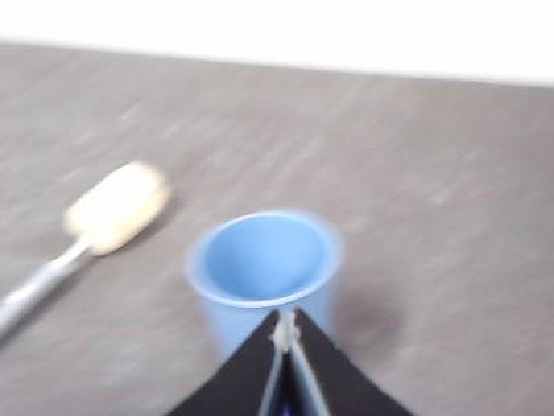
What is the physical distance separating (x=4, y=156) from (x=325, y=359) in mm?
660

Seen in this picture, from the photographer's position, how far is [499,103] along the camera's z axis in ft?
2.218

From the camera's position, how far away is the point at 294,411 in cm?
11.2

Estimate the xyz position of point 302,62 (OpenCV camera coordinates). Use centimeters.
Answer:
(3.5, -19.9, 81.4)

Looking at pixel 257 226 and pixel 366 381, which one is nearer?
pixel 366 381

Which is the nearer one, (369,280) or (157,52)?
(369,280)

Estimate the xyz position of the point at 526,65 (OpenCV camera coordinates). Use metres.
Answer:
(0.295, -0.168, 0.699)

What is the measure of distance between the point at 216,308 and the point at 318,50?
1.835ft

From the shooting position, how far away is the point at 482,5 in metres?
0.681

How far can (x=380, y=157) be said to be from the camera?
1.998ft

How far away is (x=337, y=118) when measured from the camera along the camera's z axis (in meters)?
0.686

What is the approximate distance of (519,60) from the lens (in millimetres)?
700

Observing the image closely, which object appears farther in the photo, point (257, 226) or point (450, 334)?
point (450, 334)

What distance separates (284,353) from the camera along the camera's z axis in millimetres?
111

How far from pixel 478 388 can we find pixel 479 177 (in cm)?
24.6

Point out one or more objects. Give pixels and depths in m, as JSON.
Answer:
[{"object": "cup brush", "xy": [41, 283], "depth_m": 0.475}]

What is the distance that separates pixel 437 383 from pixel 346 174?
25.8 cm

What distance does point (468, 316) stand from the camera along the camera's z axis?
16.66 inches
